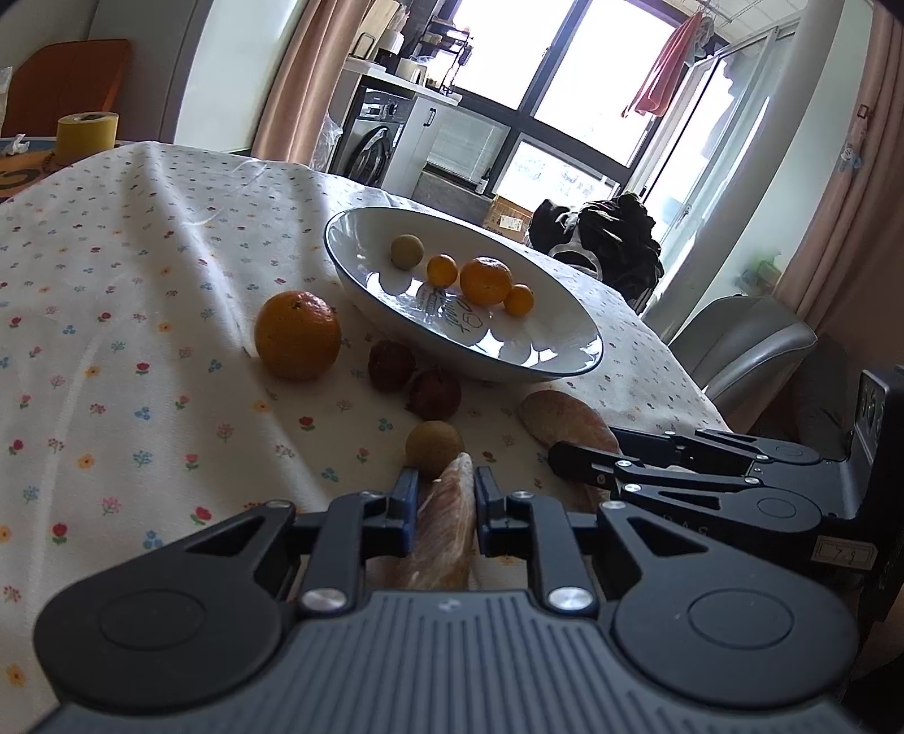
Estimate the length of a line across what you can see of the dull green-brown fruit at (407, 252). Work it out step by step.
Physical size ≈ 2.8 cm
Edge pixels: (407, 234), (407, 270)
Size in pixels = 270 - 234 = 36 px
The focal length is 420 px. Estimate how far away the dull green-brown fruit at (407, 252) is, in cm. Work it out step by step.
Distance = focal length * physical size / size in pixels = 420 * 2.8 / 36 = 32.7 cm
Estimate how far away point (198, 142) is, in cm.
76.8
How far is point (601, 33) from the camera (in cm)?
189.6
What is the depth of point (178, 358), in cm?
16.8
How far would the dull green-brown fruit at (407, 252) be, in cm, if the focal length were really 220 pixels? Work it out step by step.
Distance = focal length * physical size / size in pixels = 220 * 2.8 / 36 = 17.1 cm
